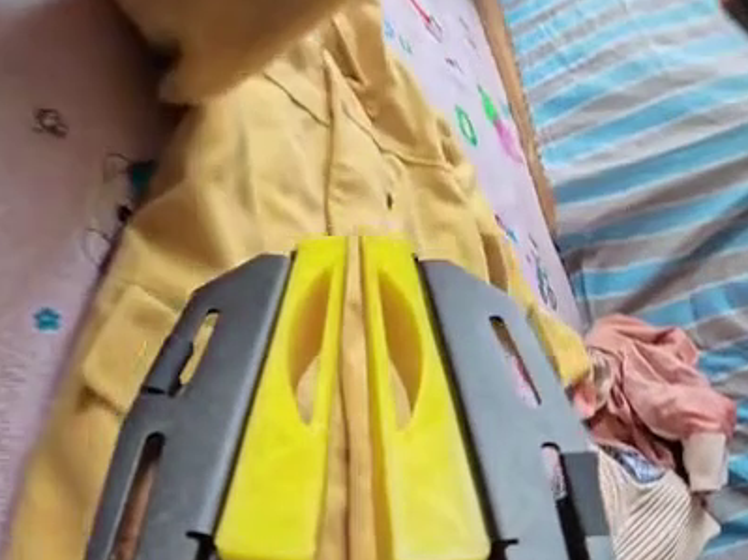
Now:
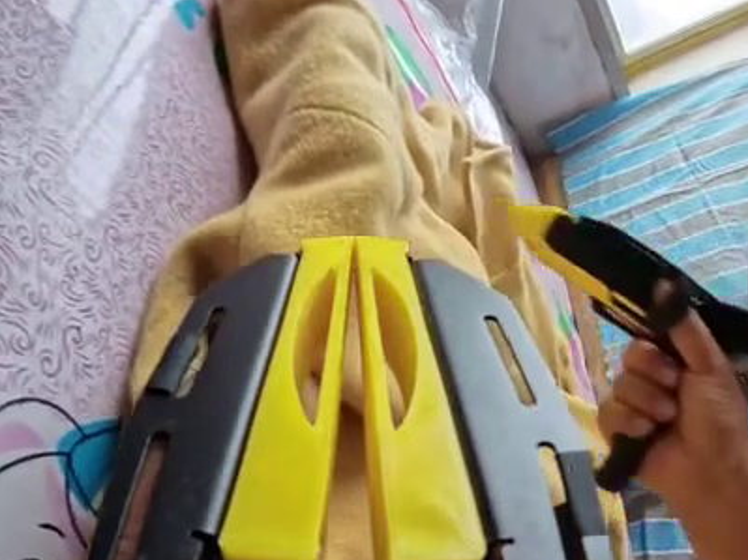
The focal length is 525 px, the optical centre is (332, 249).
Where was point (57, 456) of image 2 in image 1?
[122, 171]
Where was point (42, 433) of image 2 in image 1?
[116, 164]
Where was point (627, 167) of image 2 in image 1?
out of view
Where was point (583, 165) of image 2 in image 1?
out of view
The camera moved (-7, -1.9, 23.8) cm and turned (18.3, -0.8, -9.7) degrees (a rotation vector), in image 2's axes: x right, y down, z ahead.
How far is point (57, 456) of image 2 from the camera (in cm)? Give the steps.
In image 1: (122, 171)
Lens distortion: too large to triangulate
Depth: about 12.0 cm
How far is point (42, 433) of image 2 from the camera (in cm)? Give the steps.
In image 1: (116, 164)
Lens distortion: too large to triangulate
Depth: about 11.9 cm
